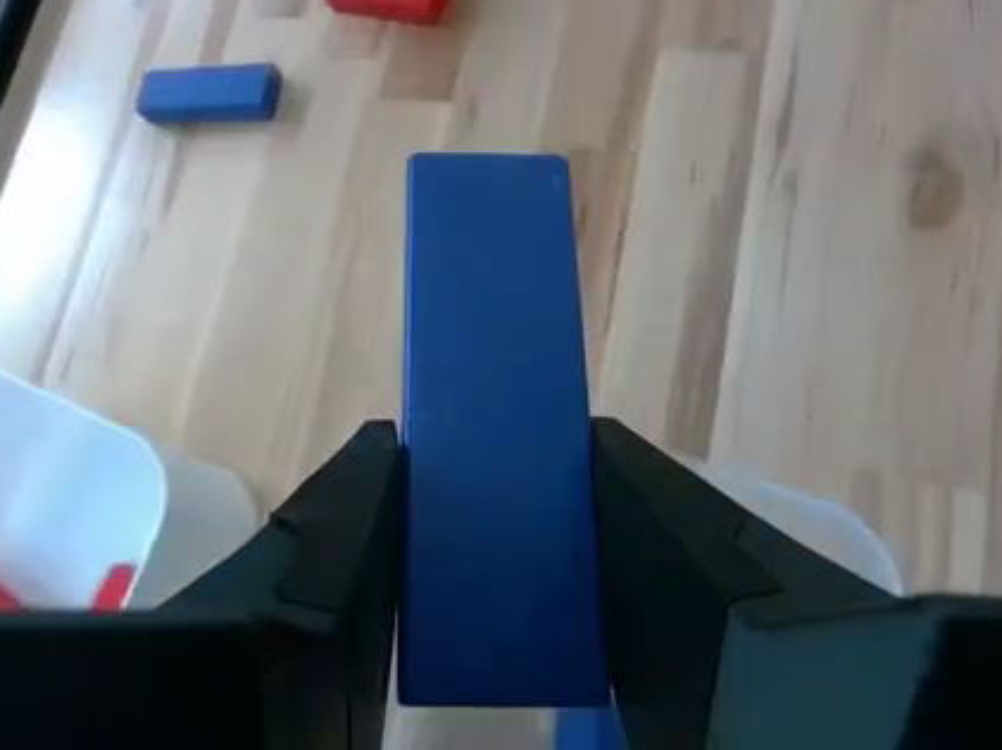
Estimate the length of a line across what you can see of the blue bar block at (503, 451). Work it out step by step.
Real size ≈ 2.4 cm
Opposite edges: (403, 451), (591, 451)
Size in pixels = 591 - 403 = 188 px
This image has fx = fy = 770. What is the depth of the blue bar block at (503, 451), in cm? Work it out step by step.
Depth = focal length · real size / size in pixels = 770 · 2.4 / 188 = 9.8 cm
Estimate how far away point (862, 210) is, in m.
0.294
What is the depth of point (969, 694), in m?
0.042
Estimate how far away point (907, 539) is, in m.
0.259
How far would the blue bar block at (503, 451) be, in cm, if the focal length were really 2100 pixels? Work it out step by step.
Depth = focal length · real size / size in pixels = 2100 · 2.4 / 188 = 26.8 cm
